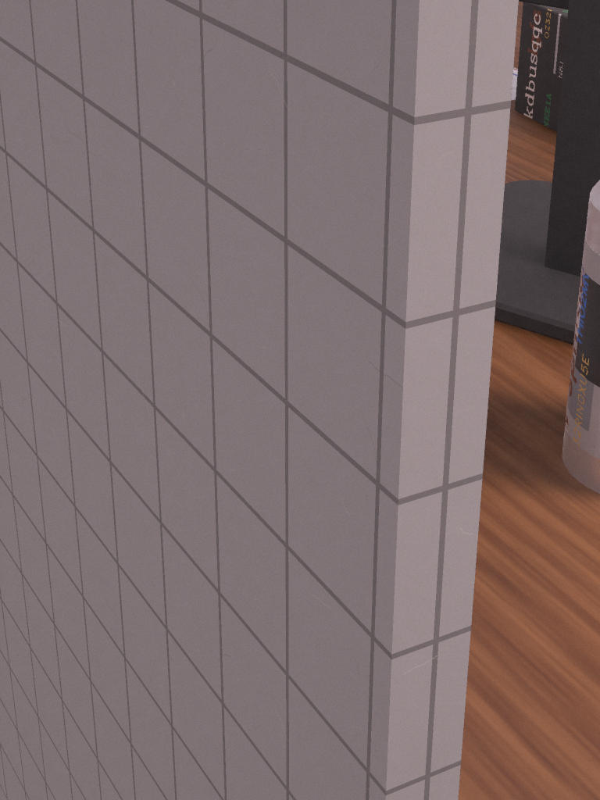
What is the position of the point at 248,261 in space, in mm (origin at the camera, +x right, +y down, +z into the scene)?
(-11, -30, 310)

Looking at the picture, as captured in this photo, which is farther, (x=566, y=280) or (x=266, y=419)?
(x=566, y=280)

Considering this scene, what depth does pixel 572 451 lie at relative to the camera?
1.846ft

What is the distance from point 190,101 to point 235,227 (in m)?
0.032

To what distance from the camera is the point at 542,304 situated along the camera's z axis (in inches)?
26.97

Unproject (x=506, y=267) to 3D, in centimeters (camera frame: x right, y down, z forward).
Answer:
(10.6, -6.8, 72.4)

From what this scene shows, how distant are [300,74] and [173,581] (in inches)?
7.22

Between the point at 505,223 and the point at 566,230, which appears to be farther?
the point at 505,223

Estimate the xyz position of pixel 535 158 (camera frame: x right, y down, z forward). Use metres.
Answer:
(0.151, -0.154, 0.902)

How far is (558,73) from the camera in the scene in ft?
3.061

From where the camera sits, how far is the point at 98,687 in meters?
0.511

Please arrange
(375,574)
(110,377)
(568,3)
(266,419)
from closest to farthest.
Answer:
(375,574) → (266,419) → (110,377) → (568,3)

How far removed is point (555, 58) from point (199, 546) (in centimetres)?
64.3

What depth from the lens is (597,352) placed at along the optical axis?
0.532m

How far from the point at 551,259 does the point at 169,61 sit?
16.90 inches

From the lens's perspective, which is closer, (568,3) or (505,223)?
(568,3)

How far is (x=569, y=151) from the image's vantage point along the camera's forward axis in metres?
0.691

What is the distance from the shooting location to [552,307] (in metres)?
0.682

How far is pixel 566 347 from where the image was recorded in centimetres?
66.7

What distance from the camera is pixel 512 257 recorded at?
2.414 feet

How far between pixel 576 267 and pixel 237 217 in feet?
1.422

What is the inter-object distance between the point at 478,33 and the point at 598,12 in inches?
17.60

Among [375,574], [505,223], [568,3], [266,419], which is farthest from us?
[505,223]
